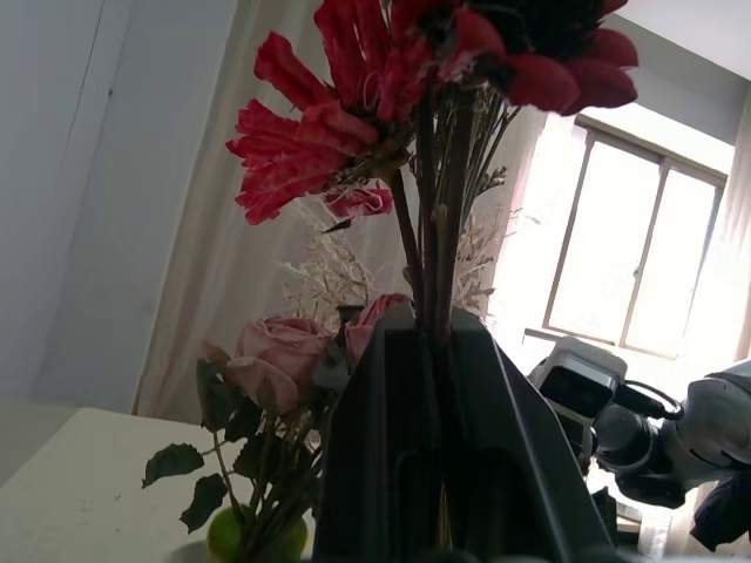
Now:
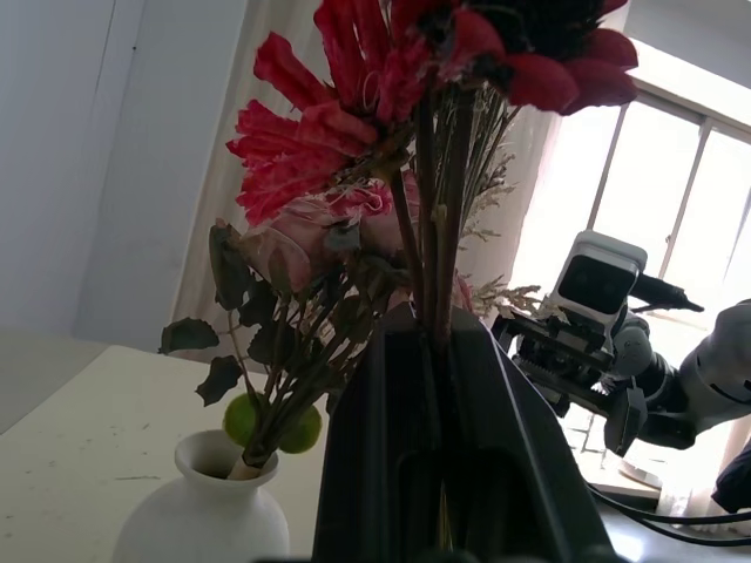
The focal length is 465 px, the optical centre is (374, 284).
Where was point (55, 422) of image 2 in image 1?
[19, 505]
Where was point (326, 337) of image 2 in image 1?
[313, 453]
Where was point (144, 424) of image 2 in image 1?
[116, 499]
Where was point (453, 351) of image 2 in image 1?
on the gripper
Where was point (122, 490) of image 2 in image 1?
out of view
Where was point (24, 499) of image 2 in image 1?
out of view
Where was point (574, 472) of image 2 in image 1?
on the gripper
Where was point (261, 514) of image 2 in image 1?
out of view
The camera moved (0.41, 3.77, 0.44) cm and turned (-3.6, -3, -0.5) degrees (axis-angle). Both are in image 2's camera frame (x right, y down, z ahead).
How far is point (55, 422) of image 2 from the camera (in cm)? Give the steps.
Same point in image 1: (19, 505)
Lens distortion: small
Without the rotation = (19, 505) rotated by (3.6, 3, 0.5) degrees = (63, 460)
Shift in y = 460 − 422 = 38 px
Pixels from centre = 460 − 284 = 176 px
Depth = (focal length × move down − pixels from centre × move ahead) ÷ shift = (465 × 3.77 − 176 × 0.44) ÷ 38 = (1753.05 − 77.44) ÷ 38 = 1675.61 ÷ 38 = 44.1 cm
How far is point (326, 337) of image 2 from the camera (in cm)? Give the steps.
Same point in image 1: (313, 453)
Lens distortion: small
Without the rotation = (313, 453) rotated by (3.6, 3, 0.5) degrees = (337, 419)
Shift in y = 419 − 337 = 82 px
Pixels from centre = 419 − 284 = 135 px
Depth = (focal length × move down − pixels from centre × move ahead) ÷ shift = (465 × 3.77 − 135 × 0.44) ÷ 82 = (1753.05 − 59.4) ÷ 82 = 1693.65 ÷ 82 = 20.7 cm
